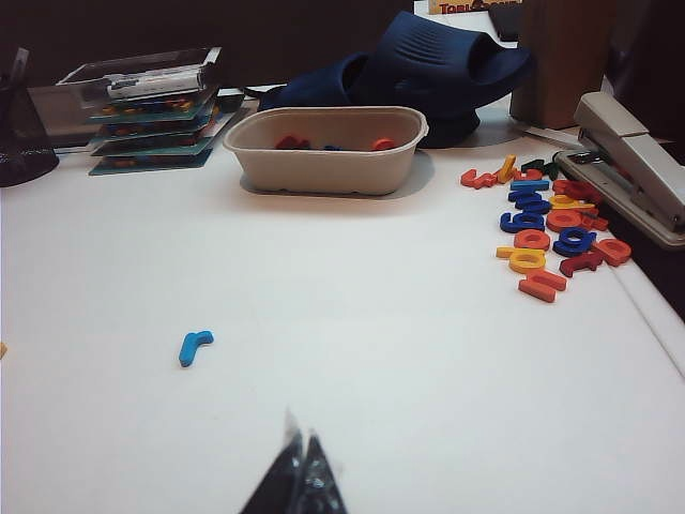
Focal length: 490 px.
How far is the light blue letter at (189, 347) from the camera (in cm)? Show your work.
Actual size: about 2.4 cm
Opposite edges: (179, 358), (208, 329)
Size in pixels = sqrt((208 - 179)^2 + (358 - 329)^2) = 41 px
Distance from the camera = focal length * actual size / size in pixels = 490 * 2.4 / 41 = 28.7 cm
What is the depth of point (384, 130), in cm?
49.1
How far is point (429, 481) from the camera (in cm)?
21.9
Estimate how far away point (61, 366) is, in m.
0.300
